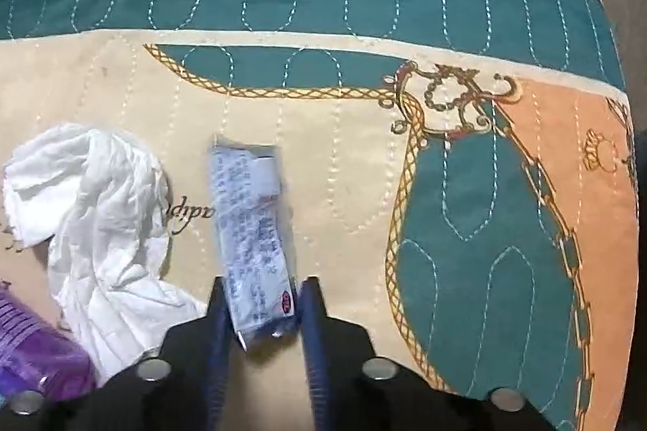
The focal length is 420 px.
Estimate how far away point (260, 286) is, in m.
0.119
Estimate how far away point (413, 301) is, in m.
0.124
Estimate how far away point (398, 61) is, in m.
0.136
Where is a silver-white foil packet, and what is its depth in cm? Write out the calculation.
Location: (247, 210)
Endpoints: (240, 144), (265, 338)
Size in the image = sqrt((265 - 240)**2 + (338 - 144)**2) = 196 px
Physical size ~ 6.1 cm
Distance from the camera = focal length * physical size / size in the image = 420 * 6.1 / 196 = 13.1 cm
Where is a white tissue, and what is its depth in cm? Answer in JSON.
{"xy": [96, 204], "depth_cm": 12.2}
